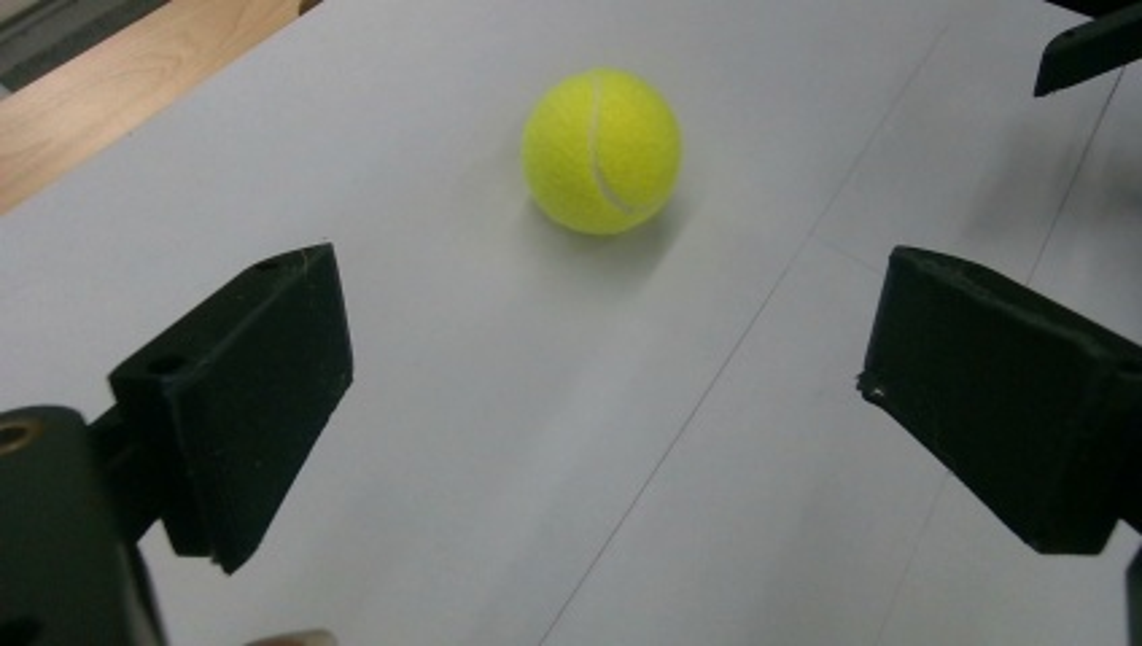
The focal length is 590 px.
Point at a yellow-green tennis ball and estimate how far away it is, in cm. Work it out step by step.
Position in the image: (601, 130)
Edges: (601, 71), (601, 232)
Size in pixels = 232 - 71 = 161 px
True size ≈ 6.2 cm
Distance = focal length · true size / size in pixels = 590 · 6.2 / 161 = 22.7 cm
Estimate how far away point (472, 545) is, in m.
0.20
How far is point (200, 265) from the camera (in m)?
0.25
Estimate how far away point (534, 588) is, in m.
0.20
